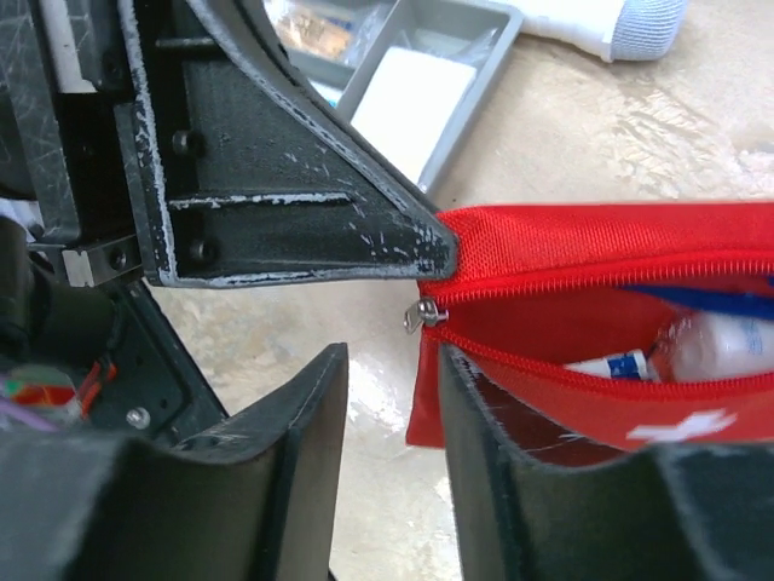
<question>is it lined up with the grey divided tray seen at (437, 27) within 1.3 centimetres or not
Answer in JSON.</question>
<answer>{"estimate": false}</answer>
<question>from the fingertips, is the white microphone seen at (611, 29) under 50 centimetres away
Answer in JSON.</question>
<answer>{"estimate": true}</answer>
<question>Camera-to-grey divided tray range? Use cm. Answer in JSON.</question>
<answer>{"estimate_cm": 32.9}</answer>
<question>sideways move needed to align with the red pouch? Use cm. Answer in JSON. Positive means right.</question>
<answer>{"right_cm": 5.0}</answer>
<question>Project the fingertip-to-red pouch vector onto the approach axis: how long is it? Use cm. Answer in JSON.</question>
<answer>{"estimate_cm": 1.3}</answer>
